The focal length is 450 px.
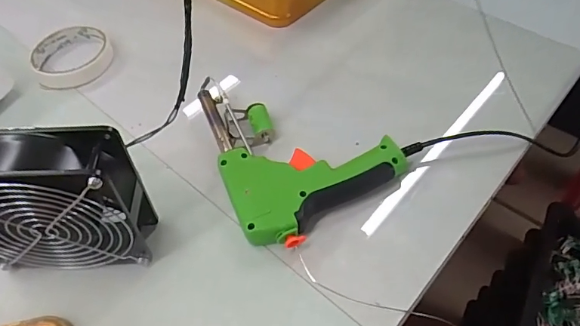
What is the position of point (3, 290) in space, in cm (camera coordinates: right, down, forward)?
(-21.9, 9.8, 34.1)

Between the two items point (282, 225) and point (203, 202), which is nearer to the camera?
point (282, 225)

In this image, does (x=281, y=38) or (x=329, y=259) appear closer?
(x=329, y=259)

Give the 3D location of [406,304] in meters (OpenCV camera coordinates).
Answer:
(0.085, 0.104, 0.326)

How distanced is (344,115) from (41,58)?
341 millimetres

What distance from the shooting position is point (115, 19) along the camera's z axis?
1.970 ft

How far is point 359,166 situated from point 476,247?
0.911m

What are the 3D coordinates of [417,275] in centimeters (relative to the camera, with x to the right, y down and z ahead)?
(9.6, 8.6, 33.8)

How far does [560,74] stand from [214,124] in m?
0.346

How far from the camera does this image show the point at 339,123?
0.445 m

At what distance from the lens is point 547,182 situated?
4.251 feet

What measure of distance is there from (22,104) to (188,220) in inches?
9.30

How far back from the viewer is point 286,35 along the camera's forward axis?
52.6 cm

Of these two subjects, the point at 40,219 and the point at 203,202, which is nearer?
the point at 40,219

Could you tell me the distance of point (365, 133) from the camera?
0.430 metres

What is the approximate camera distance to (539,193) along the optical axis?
128.9 centimetres

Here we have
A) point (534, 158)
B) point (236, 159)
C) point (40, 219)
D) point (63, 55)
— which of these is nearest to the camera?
point (40, 219)

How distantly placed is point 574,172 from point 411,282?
44.80 inches

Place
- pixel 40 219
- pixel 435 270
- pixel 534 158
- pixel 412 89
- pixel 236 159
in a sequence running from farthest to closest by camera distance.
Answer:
pixel 534 158 > pixel 412 89 > pixel 236 159 > pixel 435 270 > pixel 40 219

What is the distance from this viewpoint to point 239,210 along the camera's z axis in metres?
0.355

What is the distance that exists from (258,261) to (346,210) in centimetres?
8.4

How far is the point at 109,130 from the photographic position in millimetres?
286

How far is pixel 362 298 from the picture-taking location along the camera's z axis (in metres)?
0.328
